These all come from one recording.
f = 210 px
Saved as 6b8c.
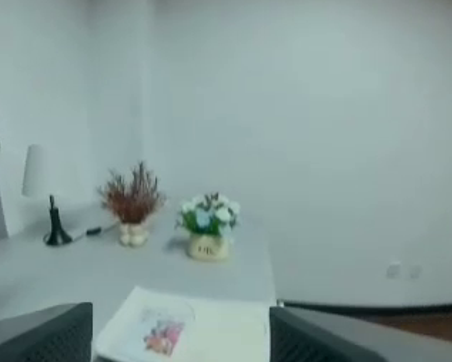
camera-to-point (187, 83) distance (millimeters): 1192
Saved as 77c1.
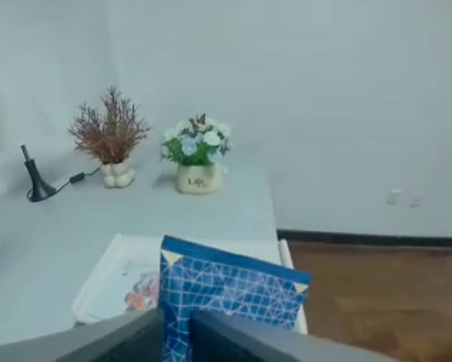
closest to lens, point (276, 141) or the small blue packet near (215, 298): small blue packet near (215, 298)
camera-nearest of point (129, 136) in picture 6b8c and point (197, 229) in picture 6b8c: point (197, 229) in picture 6b8c
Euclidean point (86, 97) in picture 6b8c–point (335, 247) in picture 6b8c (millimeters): 1671
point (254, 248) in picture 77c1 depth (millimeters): 275
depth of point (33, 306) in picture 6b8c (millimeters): 283
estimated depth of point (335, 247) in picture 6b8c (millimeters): 1159
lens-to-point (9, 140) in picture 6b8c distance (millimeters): 612
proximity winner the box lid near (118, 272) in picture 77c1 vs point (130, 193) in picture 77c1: box lid near (118, 272) in picture 77c1
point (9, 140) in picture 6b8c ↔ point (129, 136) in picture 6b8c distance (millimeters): 597
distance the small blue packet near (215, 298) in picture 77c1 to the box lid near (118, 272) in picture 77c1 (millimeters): 185
